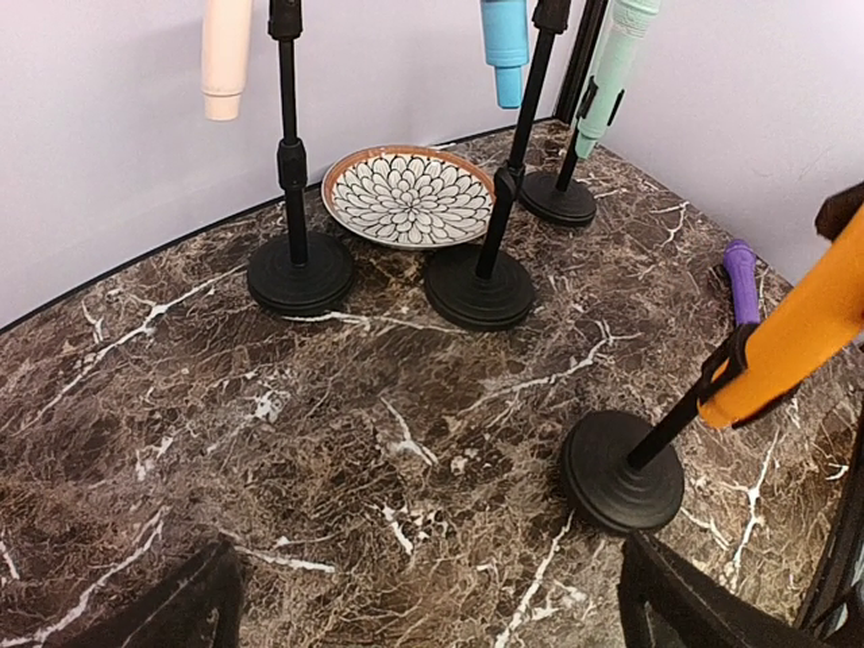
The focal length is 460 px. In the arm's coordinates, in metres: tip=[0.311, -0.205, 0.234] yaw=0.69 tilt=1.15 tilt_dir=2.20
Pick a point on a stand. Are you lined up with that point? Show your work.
Stand: at (301, 273)
Where the gripper would land if lowered straight down: (387, 632)
Error right in the image: about -0.092 m
Error up in the image: about 0.304 m
Image right, in the arm's axes = (cos(yaw), sin(yaw)) = (cos(0.69), sin(0.69)) = (0.771, 0.637)
Image up, in the arm's axes = (-sin(yaw), cos(yaw)) = (-0.637, 0.771)
Move = error right * image right + error up * image up = -0.092 * (0.771, 0.637) + 0.304 * (-0.637, 0.771) = (-0.265, 0.176) m
Target = tip + move = (0.311, -0.205) + (-0.265, 0.176) = (0.046, -0.029) m
Length of the move = sqrt((-0.265)^2 + 0.176^2) = 0.318 m
Lined up (within 0.02 m)? 0.318 >= 0.02, so no
